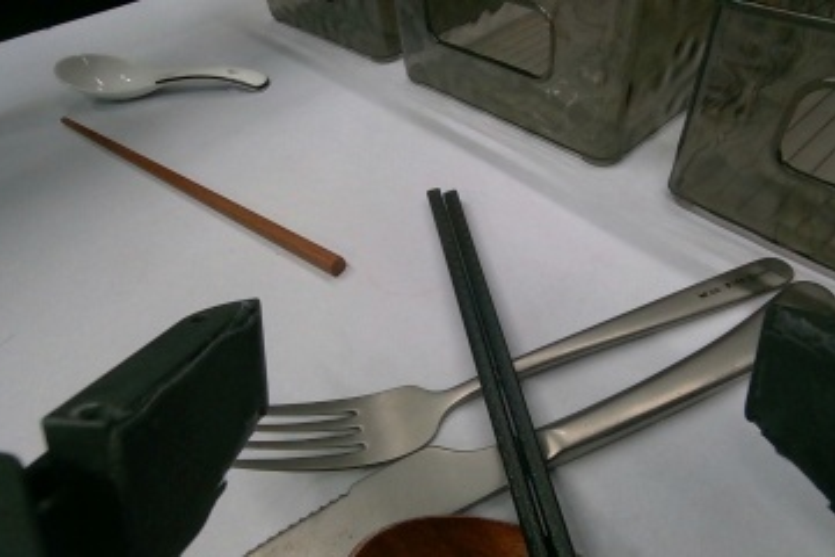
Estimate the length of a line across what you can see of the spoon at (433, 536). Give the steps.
True size ≈ 3.5 cm
Edges: (374, 536), (520, 536)
Apparent size = 520 − 374 = 146 px
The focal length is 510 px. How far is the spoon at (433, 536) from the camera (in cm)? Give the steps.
Distance from the camera = focal length × true size / apparent size = 510 × 3.5 / 146 = 12.2 cm
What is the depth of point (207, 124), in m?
0.299
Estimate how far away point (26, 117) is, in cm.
33.4
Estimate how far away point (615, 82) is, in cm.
20.0
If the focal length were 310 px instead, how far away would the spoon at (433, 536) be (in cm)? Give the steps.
Distance from the camera = focal length × true size / apparent size = 310 × 3.5 / 146 = 7.4 cm
